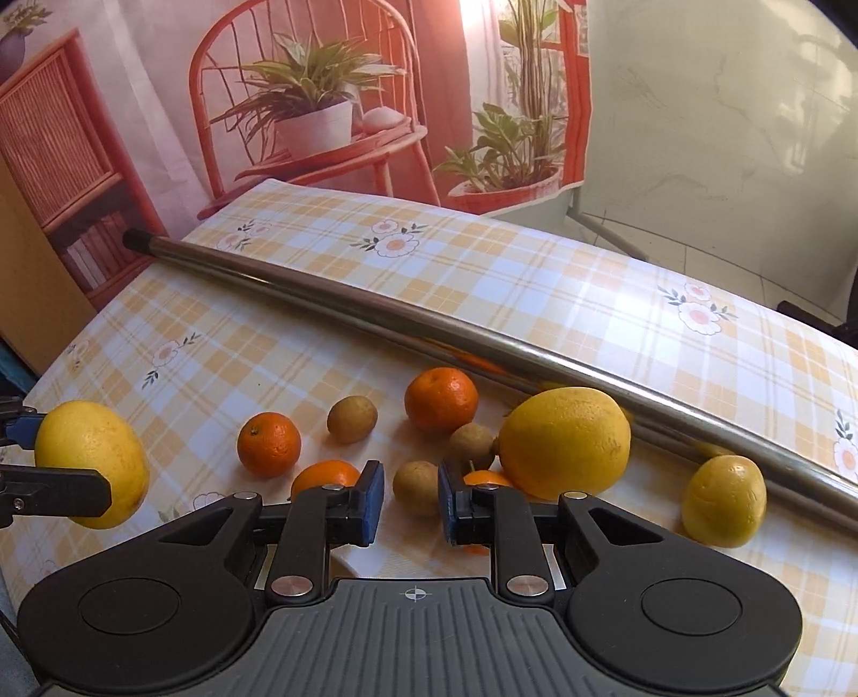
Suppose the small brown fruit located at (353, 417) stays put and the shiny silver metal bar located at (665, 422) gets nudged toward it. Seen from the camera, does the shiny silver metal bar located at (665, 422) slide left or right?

Left

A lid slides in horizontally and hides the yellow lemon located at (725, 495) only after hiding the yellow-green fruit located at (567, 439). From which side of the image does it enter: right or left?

Left

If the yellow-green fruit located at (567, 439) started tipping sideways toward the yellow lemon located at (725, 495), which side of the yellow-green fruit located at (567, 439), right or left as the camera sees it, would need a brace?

Right

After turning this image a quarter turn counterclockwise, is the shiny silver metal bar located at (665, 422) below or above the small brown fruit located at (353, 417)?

Above

